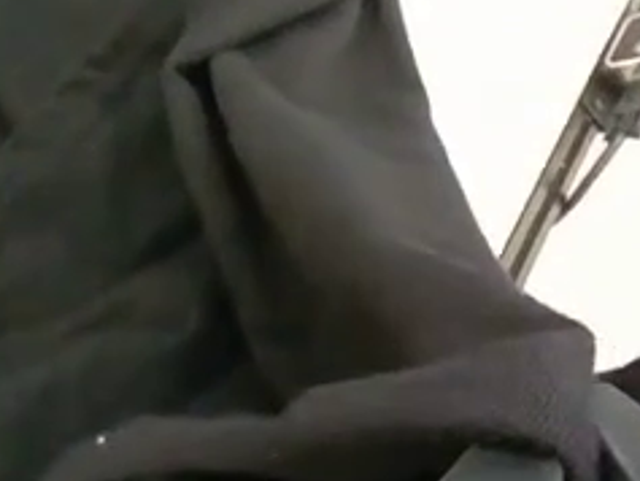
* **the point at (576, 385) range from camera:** 0.092 metres
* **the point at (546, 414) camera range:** 0.089 metres
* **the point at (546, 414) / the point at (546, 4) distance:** 0.425 metres
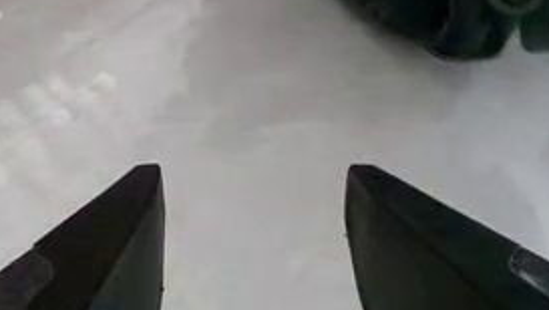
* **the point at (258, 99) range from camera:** 0.363 metres
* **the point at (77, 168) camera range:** 0.287 metres
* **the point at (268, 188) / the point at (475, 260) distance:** 0.272 metres
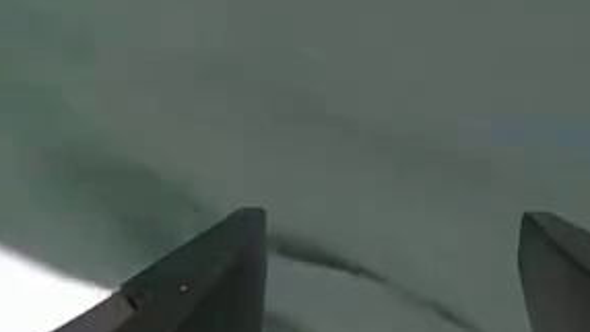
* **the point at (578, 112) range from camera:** 0.249 metres
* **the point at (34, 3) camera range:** 0.242 metres
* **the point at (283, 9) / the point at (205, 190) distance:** 0.074 metres
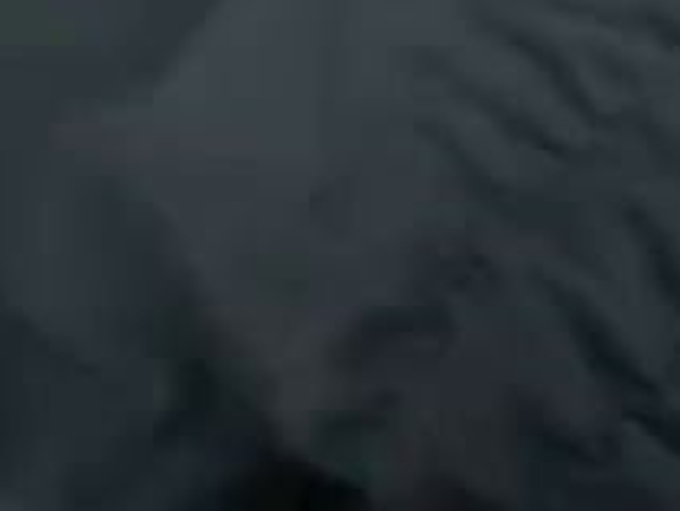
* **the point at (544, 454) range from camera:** 0.094 metres
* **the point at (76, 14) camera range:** 0.144 metres
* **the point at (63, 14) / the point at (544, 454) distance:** 0.090 metres
